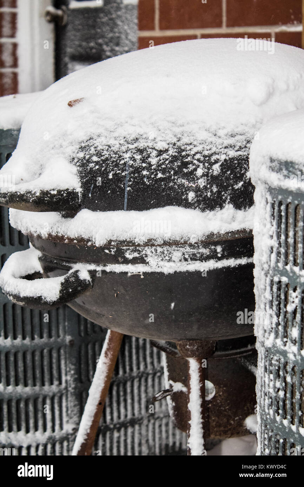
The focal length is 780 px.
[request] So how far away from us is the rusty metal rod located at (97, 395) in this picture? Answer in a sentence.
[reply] It's roughly 2.03 m from the lens.
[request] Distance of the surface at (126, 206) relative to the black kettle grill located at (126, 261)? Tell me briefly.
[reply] About 0.11 m apart.
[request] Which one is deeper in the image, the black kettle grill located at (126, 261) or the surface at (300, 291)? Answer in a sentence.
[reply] The black kettle grill located at (126, 261), it's more distant.
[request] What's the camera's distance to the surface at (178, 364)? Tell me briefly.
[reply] Close to 2.03 m.
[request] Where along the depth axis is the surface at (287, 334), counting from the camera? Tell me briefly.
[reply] About 1.39 m from the camera.
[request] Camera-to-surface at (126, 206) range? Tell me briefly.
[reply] Looks like 1.54 m.
